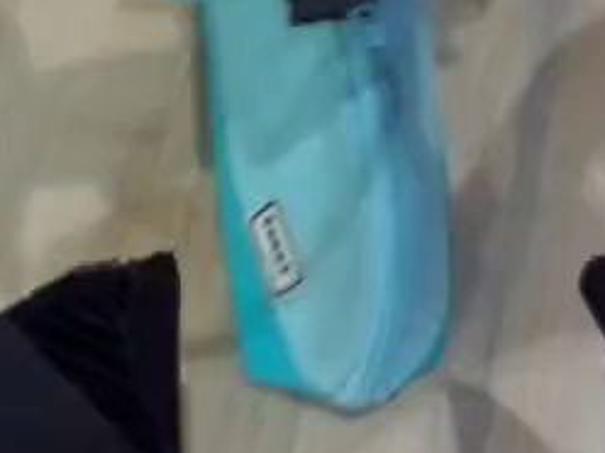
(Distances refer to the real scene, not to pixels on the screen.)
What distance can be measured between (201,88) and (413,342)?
0.16m

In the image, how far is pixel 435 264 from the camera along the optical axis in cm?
29.8

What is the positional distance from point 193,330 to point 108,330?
212 mm

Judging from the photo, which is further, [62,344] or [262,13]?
[262,13]

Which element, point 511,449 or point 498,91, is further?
point 498,91

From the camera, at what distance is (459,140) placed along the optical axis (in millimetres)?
397

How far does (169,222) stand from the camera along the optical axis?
37.0 cm

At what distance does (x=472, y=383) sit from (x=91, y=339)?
239 mm

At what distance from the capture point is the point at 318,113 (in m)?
0.31

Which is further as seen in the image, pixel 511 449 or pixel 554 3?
pixel 554 3

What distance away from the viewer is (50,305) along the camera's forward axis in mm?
146

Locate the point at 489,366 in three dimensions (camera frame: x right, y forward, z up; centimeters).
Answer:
(7.1, 35.6, -5.4)

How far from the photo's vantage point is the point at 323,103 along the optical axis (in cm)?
30.6

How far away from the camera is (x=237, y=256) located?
1.121 ft

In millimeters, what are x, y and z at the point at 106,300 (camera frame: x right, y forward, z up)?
(-33, 148, -13)

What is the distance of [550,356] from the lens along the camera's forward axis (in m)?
0.36

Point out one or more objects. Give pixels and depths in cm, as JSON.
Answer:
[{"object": "pouch", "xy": [337, 203], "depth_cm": 30.1}]

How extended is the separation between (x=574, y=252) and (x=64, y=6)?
253 mm
